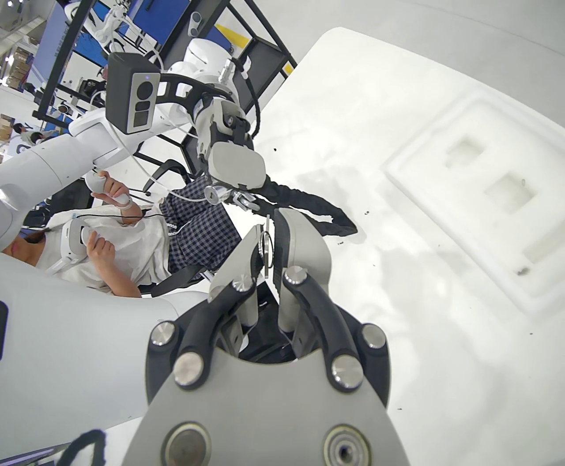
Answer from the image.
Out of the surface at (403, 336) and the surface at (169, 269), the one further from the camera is the surface at (169, 269).
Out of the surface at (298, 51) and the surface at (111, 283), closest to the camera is the surface at (111, 283).
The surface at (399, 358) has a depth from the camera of 0.353m.
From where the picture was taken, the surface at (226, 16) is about 2.083m away.
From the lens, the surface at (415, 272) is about 0.366m away.
